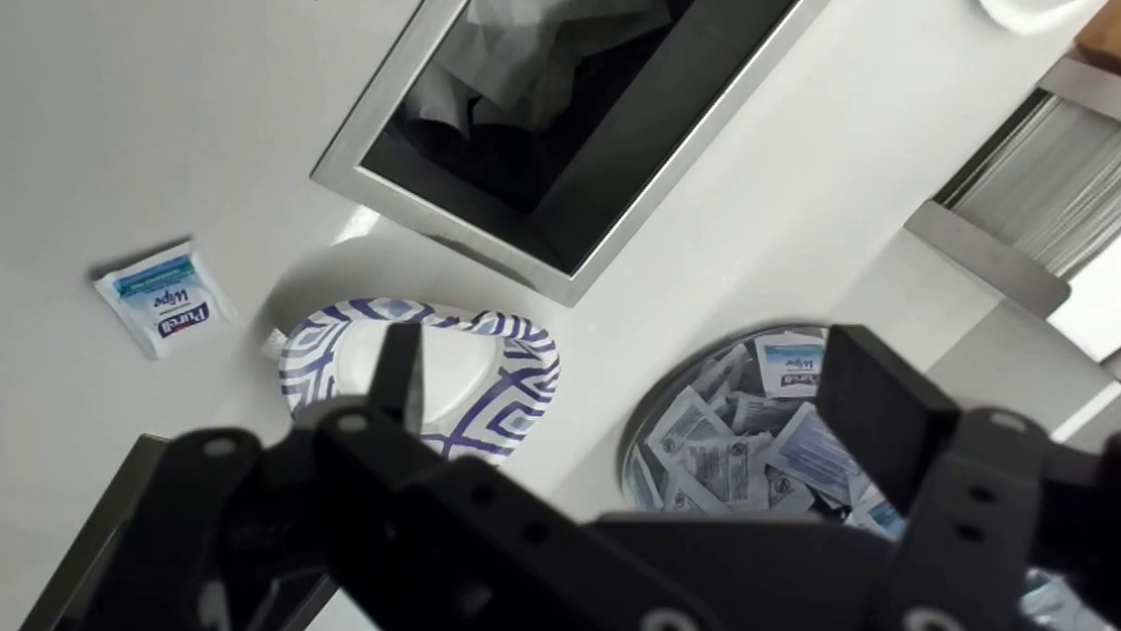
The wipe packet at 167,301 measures 5.1 centimetres across.
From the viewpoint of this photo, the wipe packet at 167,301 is 37.5 centimetres away.
